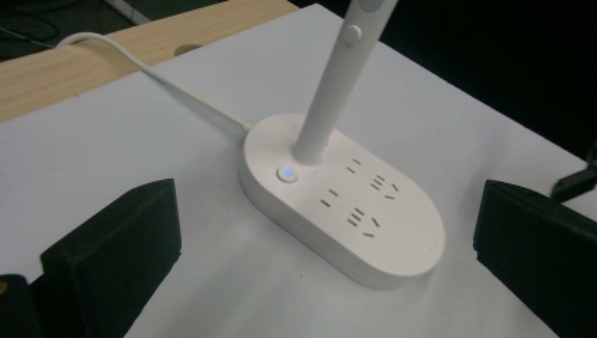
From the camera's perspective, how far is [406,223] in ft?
0.777

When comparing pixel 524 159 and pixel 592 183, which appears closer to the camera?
pixel 592 183

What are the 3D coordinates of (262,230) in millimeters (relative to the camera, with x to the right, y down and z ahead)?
(-28, 47, 235)

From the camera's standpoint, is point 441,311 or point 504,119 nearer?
point 441,311

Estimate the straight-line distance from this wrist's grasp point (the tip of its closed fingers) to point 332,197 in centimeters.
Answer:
12.2

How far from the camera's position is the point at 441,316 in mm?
231

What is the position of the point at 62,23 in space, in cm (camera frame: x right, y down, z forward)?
(-116.9, -72.3, 150.1)

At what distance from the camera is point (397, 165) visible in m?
0.320

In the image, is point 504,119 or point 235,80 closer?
point 235,80

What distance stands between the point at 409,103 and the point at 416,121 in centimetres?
3.4

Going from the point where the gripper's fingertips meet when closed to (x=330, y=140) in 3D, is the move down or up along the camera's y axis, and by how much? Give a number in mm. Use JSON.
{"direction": "up", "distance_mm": 33}

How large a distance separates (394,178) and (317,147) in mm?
80

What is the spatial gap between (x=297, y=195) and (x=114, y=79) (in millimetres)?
242

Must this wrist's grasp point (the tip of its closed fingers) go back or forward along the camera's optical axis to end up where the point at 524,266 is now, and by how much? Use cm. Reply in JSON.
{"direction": "back", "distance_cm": 4.1}

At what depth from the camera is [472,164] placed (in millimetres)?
354

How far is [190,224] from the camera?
22.3 cm

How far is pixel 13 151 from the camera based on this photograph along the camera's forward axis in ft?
0.726

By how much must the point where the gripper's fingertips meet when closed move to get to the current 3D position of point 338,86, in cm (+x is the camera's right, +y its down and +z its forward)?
(1.5, -5.8, 7.5)

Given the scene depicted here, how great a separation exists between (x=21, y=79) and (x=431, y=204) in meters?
0.393

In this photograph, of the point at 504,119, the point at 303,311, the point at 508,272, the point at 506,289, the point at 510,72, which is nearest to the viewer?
the point at 508,272

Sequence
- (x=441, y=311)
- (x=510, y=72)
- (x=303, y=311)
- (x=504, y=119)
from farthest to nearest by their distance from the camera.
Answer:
1. (x=510, y=72)
2. (x=504, y=119)
3. (x=441, y=311)
4. (x=303, y=311)

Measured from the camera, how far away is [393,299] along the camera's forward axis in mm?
229

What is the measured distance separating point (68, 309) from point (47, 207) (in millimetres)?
199

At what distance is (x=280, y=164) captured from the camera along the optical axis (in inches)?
9.43

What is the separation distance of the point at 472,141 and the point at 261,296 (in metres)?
0.325

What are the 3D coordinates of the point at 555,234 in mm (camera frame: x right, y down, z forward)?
(56, 14, 66)

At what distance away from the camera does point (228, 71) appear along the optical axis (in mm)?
341
